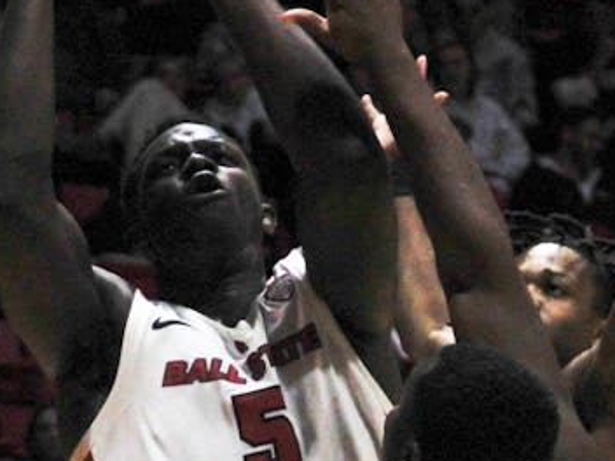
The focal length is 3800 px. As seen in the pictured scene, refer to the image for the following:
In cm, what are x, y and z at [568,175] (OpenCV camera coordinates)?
(131, -28, 1905)

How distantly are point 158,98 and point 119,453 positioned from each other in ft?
39.2

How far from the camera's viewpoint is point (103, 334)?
6009mm

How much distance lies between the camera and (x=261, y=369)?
6.04 m

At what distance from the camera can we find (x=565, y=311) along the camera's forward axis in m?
7.14

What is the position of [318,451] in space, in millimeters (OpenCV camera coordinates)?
(18, 348, 5971)

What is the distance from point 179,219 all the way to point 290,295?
0.74 ft

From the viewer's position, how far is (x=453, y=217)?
5654 millimetres

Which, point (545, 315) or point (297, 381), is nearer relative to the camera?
point (297, 381)

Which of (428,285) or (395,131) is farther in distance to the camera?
(428,285)

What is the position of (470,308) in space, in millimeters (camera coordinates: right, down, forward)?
(242, 115, 5629)

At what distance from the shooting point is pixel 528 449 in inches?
193

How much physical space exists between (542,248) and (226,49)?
11.1 m

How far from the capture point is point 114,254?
1632 cm

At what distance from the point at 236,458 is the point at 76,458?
28 cm

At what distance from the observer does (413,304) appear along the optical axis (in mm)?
7051

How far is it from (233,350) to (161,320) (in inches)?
4.9

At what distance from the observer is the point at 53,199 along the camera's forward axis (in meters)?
5.91

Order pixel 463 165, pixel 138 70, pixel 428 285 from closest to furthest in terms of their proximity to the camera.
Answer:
pixel 463 165 < pixel 428 285 < pixel 138 70

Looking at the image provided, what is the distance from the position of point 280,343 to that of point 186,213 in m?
0.26

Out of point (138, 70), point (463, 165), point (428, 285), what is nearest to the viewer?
point (463, 165)

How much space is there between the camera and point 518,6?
70.1 ft

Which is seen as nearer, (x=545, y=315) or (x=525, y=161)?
(x=545, y=315)
